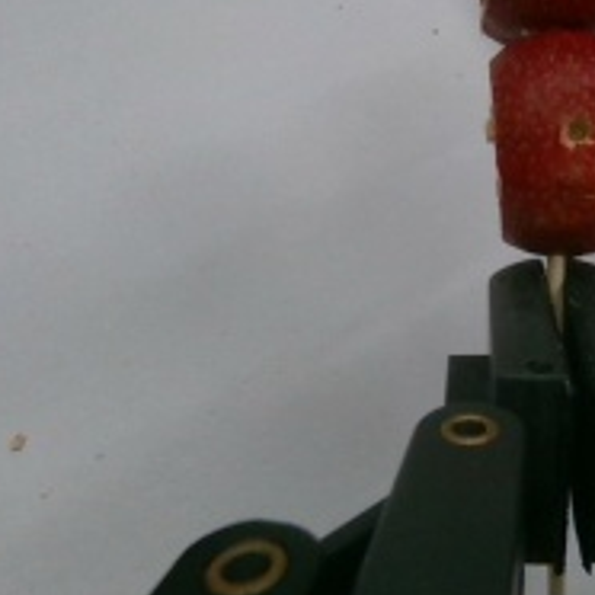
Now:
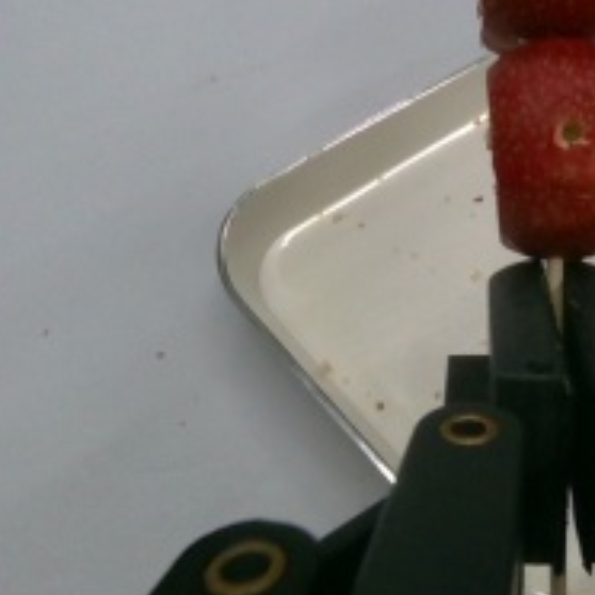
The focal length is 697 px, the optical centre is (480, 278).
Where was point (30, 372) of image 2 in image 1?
[330, 30]
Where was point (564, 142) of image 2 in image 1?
moved
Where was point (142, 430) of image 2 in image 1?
[427, 75]
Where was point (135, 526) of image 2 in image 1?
[430, 132]
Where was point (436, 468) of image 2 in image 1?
on the gripper
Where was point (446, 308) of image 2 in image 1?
out of view
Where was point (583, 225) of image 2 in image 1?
on the gripper
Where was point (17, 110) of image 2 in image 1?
out of view
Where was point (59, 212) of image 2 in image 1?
out of view
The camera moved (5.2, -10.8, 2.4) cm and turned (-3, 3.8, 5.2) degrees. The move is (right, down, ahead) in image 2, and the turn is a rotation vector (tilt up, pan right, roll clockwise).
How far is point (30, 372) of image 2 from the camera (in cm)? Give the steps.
Match in image 1: (330, 30)
Lens distortion: small
Corrected for the turn = (330, 30) rotated by (3, -3.8, -5.2) degrees = (253, 1)
Disparity in y = 1 − 372 = -371 px
Pixels from centre = 1 − 278 = -277 px
Depth = (focal length × move down − pixels from centre × move ahead) / disparity = (697 × (-10.8) − (-277) × 2.4) / (-371) = (-7527.6 − (-664.8)) / (-371) = -6862.8 / (-371) = 18.5 cm
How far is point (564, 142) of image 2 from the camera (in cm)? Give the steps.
Match in image 1: it moved, so can't triangulate
Depth ≈ 8.1 cm
